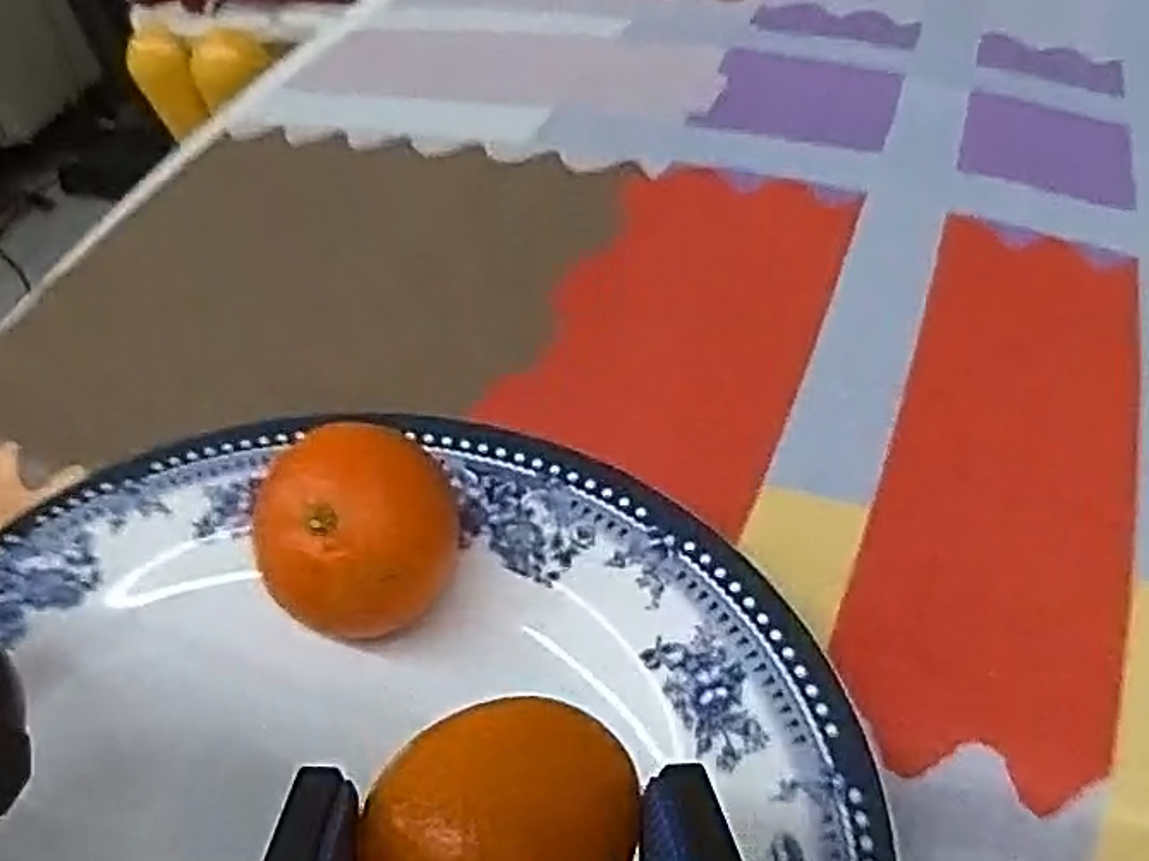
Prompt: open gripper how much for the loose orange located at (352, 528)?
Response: 0.040 m

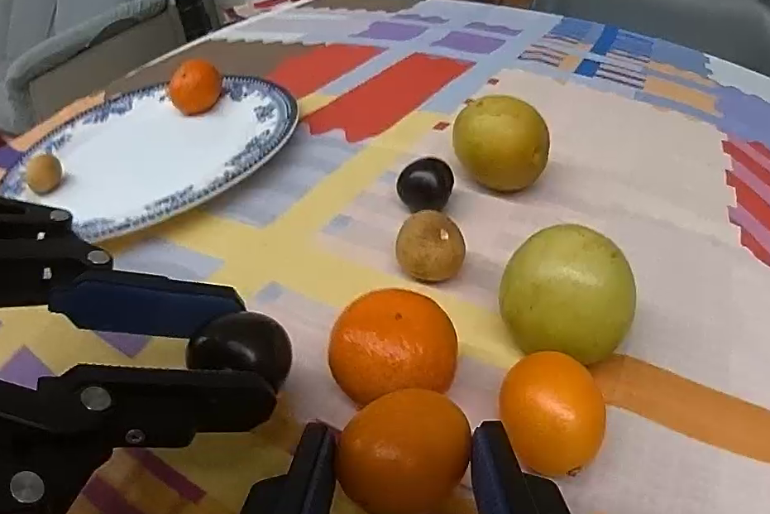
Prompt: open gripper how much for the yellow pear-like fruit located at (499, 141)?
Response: 0.048 m

